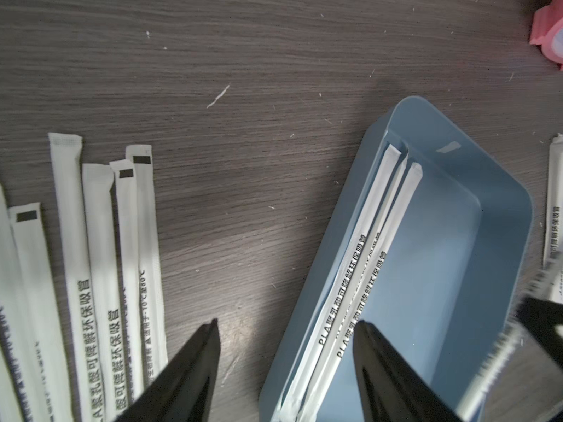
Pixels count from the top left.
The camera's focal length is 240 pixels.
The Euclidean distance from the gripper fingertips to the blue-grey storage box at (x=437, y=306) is 21.4 cm.
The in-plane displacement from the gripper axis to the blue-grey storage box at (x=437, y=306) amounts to 15.6 cm to the right and 10.2 cm down.
